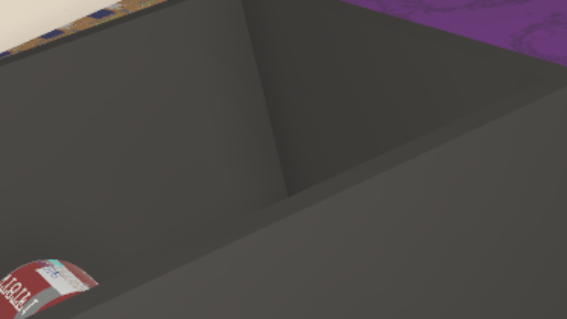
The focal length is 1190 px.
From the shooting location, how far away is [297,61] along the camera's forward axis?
2.242 feet

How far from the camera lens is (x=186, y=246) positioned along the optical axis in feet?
1.375

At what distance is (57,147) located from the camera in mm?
684

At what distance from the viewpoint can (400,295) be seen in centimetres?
45.9

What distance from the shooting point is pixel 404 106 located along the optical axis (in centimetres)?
59.8

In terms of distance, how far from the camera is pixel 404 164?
444 mm

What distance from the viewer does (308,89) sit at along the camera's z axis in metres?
0.685

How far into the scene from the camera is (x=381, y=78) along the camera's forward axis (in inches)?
23.91
